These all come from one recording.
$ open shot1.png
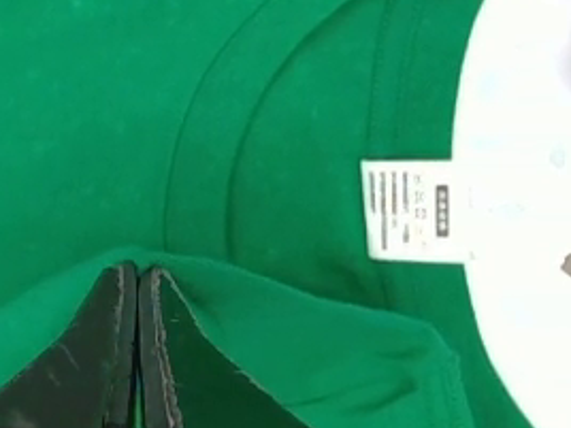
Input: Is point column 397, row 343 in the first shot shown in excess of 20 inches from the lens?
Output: no
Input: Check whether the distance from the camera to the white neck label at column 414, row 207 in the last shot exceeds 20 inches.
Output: no
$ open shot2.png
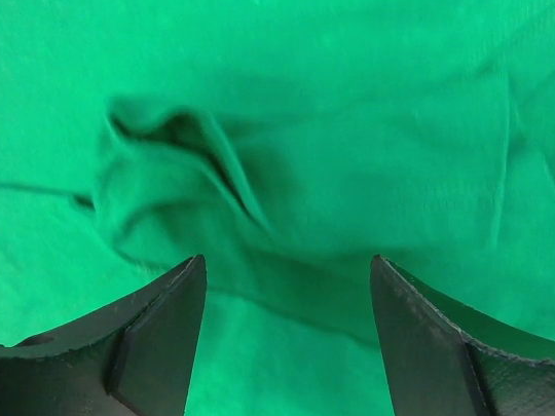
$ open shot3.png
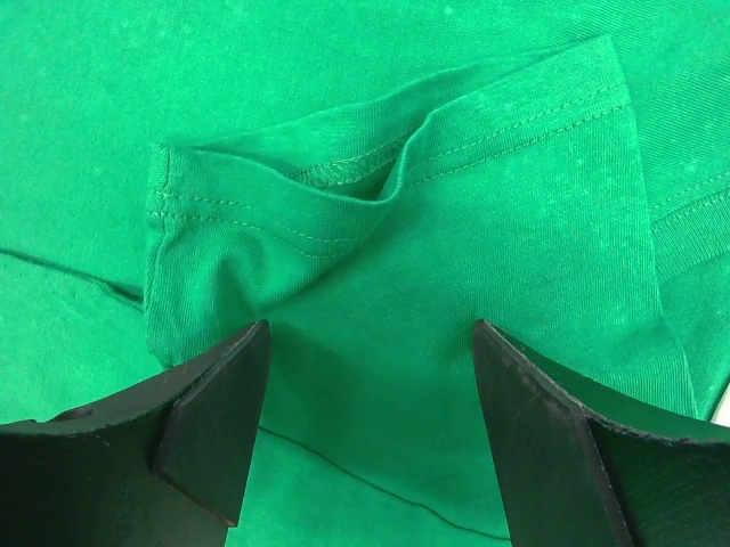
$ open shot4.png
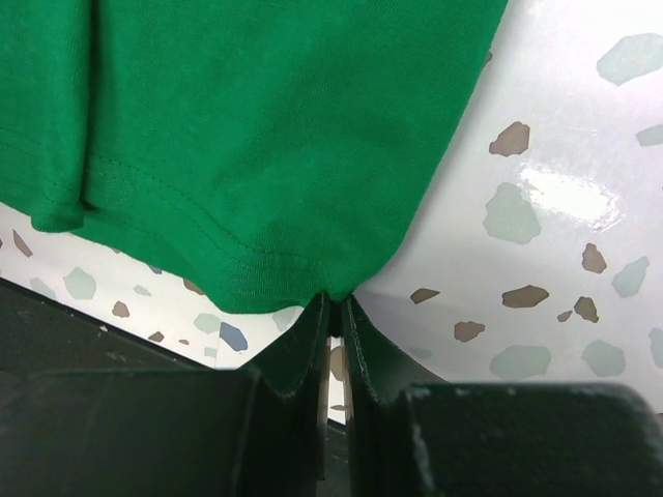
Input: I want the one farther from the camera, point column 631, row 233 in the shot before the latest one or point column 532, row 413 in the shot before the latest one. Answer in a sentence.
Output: Between point column 631, row 233 in the shot before the latest one and point column 532, row 413 in the shot before the latest one, the one lying at greater depth is point column 631, row 233 in the shot before the latest one.
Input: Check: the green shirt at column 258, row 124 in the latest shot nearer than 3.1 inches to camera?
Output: no
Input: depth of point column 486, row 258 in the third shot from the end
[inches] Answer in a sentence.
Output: The distance from the camera to point column 486, row 258 in the third shot from the end is 5.9 inches.
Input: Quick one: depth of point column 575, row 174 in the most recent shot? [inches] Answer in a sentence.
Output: The distance from the camera to point column 575, row 174 in the most recent shot is 4.3 inches.
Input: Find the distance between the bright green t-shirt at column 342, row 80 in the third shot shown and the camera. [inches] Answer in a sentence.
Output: The distance between the lens and the bright green t-shirt at column 342, row 80 in the third shot shown is 5.4 inches.
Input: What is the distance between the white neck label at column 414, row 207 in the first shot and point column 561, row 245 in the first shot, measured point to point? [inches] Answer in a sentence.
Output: The white neck label at column 414, row 207 in the first shot and point column 561, row 245 in the first shot are 1.8 inches apart.
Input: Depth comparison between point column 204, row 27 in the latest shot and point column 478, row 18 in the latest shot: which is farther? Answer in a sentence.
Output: Looking at point column 204, row 27 in the latest shot and point column 478, row 18 in the latest shot, the one further back is point column 204, row 27 in the latest shot.
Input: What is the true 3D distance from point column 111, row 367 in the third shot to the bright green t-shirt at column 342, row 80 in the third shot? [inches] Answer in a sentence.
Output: From point column 111, row 367 in the third shot to the bright green t-shirt at column 342, row 80 in the third shot it is 5.1 inches.
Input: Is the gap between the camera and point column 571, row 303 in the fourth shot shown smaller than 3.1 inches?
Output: no
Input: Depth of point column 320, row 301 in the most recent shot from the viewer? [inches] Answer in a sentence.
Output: Relative to the camera, point column 320, row 301 in the most recent shot sits at a depth of 5.2 inches.
